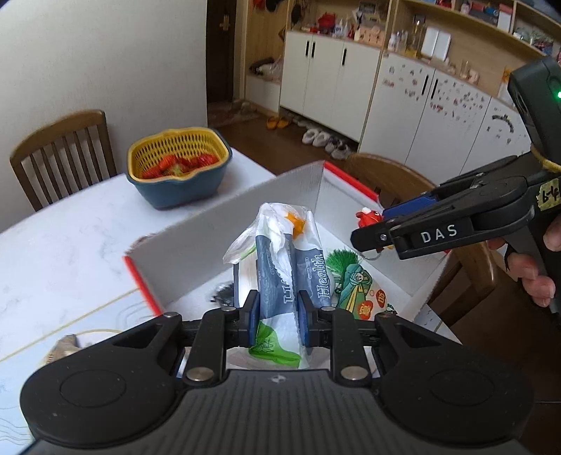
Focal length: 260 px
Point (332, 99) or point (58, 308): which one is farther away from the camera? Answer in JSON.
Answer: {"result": "point (332, 99)"}
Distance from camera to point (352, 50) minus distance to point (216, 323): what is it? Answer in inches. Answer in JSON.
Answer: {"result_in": 61.2}
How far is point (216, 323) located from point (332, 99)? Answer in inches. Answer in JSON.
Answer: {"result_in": 89.9}
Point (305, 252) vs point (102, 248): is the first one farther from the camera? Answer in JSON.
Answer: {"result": false}
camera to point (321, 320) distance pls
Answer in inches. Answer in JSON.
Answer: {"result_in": 4.0}
